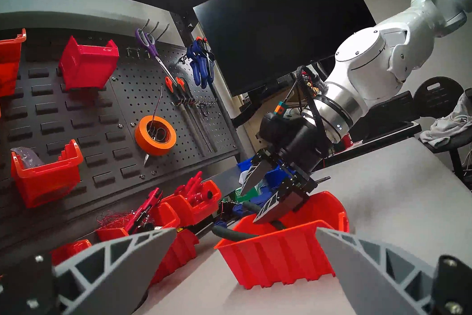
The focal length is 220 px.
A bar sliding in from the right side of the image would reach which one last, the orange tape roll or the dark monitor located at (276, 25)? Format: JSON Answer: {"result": "the orange tape roll"}
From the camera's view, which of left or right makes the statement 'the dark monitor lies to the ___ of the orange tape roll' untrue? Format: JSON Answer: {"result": "left"}
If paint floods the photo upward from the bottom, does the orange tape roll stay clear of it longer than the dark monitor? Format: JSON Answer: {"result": "no"}
